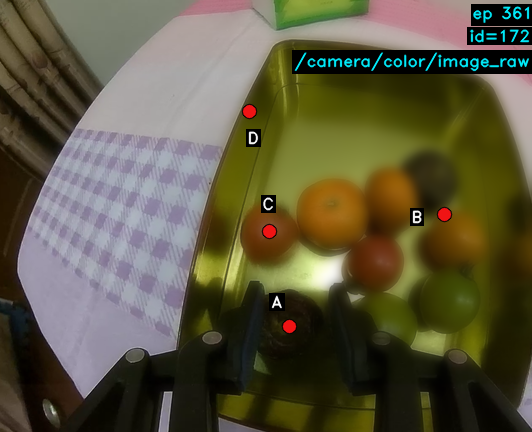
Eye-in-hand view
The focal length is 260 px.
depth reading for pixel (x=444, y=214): 0.122 m
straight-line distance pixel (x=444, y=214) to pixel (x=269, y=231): 0.099 m
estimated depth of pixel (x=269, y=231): 0.128 m
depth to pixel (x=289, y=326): 0.113 m
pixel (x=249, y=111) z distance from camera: 0.145 m
